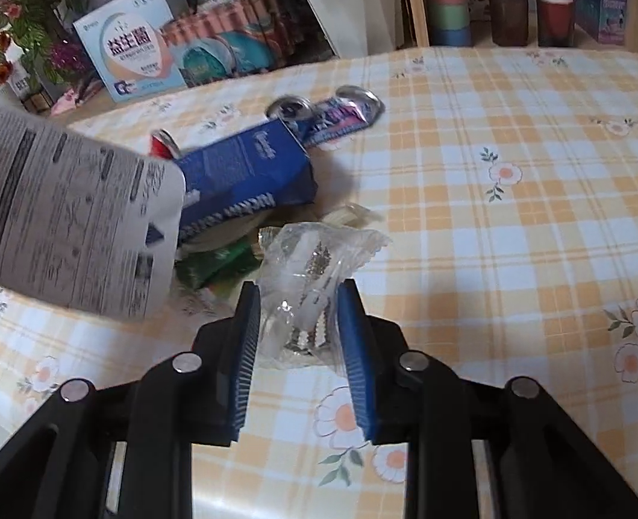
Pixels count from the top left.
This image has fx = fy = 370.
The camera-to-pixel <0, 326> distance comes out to 310 millimetres.
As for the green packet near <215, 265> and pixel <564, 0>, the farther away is pixel <564, 0>.
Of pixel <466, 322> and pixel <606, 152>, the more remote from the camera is pixel <606, 152>.
